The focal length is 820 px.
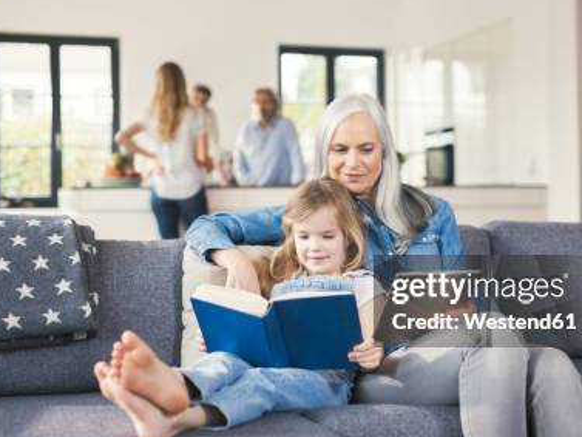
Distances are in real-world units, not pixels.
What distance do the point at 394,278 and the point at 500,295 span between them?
24.0 inches

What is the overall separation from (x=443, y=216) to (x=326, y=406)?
25.0 inches

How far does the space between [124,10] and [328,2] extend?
6.22 ft

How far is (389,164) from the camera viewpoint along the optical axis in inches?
85.1

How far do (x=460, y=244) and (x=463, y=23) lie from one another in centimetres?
503

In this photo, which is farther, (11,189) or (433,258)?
(11,189)

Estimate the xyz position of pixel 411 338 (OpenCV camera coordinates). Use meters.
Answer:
(0.29, 0.29, 1.96)

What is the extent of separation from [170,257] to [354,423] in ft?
2.52

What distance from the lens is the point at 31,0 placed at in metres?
7.02

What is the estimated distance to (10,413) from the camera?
178cm

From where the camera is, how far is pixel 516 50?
20.0ft

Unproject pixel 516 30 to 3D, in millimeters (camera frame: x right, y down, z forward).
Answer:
(1682, -1405, 6098)

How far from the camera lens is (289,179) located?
224 inches

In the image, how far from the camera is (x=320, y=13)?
7.73 meters

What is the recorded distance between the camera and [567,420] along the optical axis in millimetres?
1666

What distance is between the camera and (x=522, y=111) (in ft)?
20.0

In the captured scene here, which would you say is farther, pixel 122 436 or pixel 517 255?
pixel 517 255

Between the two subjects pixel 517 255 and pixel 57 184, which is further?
pixel 57 184

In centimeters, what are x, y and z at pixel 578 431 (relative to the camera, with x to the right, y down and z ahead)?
(57, 43, 166)

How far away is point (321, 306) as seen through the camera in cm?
164

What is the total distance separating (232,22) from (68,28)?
1458 mm

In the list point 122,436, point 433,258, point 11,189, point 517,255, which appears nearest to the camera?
point 122,436

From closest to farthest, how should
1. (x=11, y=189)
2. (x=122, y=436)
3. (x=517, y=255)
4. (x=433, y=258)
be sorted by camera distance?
(x=122, y=436) → (x=433, y=258) → (x=517, y=255) → (x=11, y=189)
